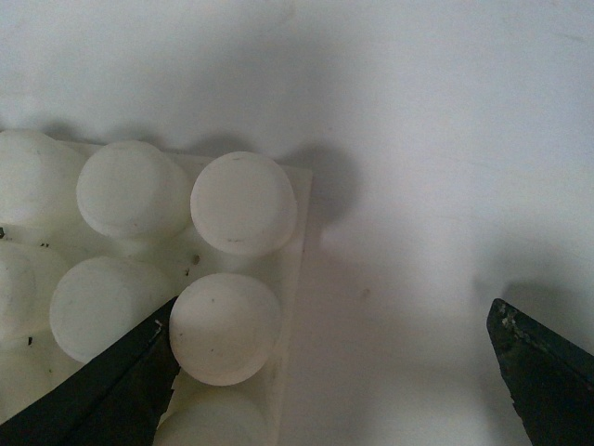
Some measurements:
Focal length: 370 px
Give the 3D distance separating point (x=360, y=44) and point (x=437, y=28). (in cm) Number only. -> 2.4
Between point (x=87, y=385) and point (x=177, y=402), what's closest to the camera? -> point (x=87, y=385)
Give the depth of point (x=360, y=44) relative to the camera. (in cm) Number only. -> 11.5
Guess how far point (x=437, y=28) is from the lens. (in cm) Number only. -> 11.2
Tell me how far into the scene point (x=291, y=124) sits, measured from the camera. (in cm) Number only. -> 11.4
